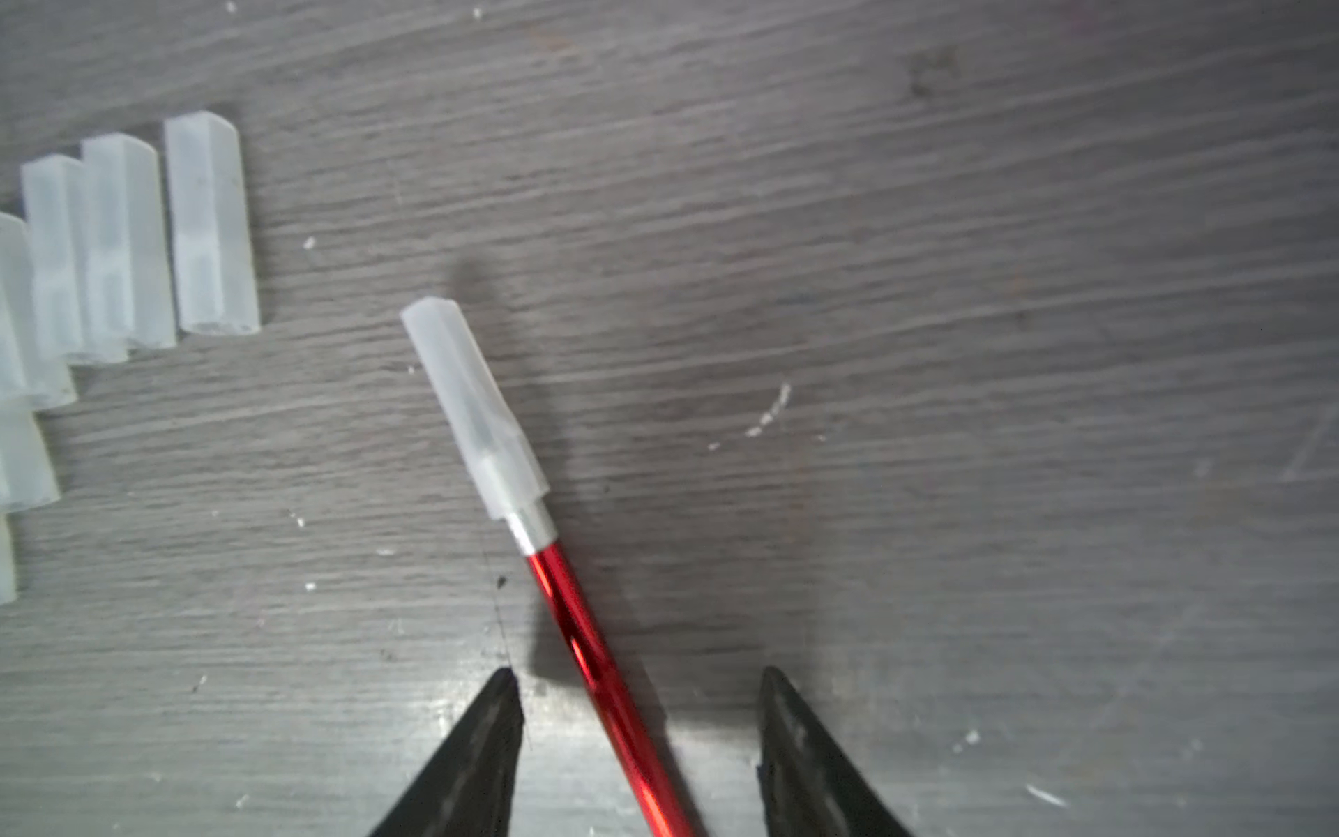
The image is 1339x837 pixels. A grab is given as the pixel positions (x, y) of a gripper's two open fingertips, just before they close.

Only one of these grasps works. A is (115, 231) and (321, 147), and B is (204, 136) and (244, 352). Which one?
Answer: A

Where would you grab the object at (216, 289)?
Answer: [[153, 243], [294, 209]]

